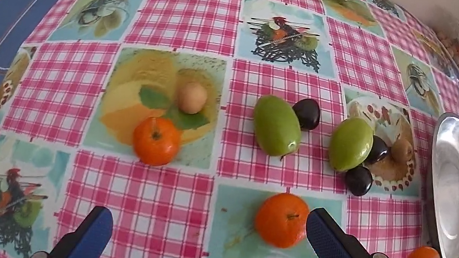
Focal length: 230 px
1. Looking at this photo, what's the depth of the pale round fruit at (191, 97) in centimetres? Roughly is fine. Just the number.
18
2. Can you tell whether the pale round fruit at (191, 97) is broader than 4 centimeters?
No
